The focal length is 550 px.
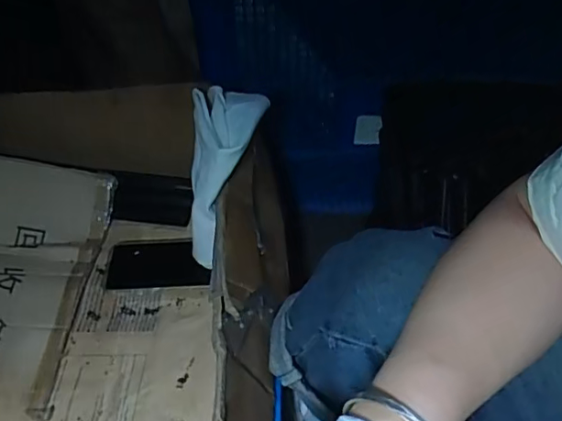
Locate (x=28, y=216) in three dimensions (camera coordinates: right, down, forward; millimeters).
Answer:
(-322, 8, 711)

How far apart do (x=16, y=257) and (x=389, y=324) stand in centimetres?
50.4

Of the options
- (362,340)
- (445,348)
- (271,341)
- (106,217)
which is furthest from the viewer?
(106,217)

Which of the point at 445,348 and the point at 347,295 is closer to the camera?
the point at 445,348

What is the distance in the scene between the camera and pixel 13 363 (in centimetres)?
61.3

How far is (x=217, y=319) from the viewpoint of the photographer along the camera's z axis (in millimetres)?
522

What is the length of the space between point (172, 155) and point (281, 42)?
232 millimetres

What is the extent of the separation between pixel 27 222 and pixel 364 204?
1.893ft

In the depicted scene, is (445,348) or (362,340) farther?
(362,340)

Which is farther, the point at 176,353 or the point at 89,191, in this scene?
the point at 89,191

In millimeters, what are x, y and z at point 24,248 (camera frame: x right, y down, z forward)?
(-326, 47, 709)

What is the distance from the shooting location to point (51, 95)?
0.68 metres

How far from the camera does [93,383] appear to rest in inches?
24.27

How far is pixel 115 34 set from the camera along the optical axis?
0.90 m

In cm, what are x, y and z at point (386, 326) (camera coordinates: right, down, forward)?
(7.7, 8.5, 40.6)

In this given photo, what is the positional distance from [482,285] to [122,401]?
421 millimetres

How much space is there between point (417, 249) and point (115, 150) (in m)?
0.49

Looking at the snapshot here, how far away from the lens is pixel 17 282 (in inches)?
26.47

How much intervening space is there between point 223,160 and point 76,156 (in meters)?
0.32

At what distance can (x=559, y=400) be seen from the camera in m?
0.40

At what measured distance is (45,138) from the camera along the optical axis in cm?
74.2

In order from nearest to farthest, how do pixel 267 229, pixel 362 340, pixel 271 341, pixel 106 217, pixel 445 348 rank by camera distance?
pixel 445 348
pixel 362 340
pixel 271 341
pixel 267 229
pixel 106 217

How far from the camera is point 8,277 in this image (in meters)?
0.68
